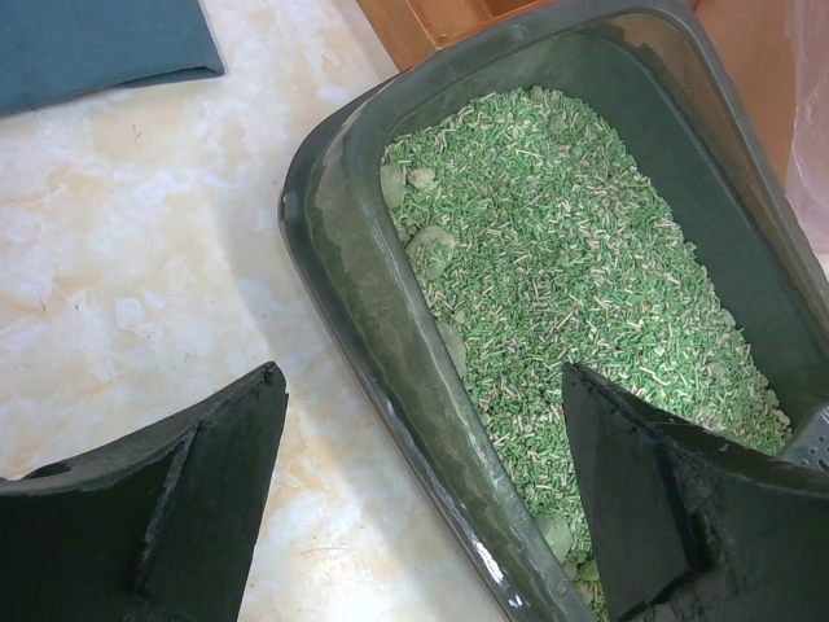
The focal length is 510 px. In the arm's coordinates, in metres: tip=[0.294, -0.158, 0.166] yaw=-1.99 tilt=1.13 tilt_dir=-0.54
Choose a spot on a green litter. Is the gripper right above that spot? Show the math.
Green litter: at (548, 252)
Spot straight below the gripper: (381, 397)
Gap right in the image ≈ 0.109 m
Gap up in the image ≈ 0.095 m
Image right, in the arm's axes = (cos(yaw), sin(yaw)) = (cos(-1.99), sin(-1.99)) = (-0.407, -0.913)
Image up, in the arm's axes = (-sin(yaw), cos(yaw)) = (0.913, -0.407)
Move = gap right × image right + gap up × image up = 0.109 × (-0.407, -0.913) + 0.095 × (0.913, -0.407) = (0.042, -0.138) m
New position = tip + move = (0.294, -0.158) + (0.042, -0.138) = (0.336, -0.296) m
Distance to move = √(0.042² + (-0.138)²) = 0.144 m
Lined up (within 0.02 m)? 0.144 ≥ 0.02, so no
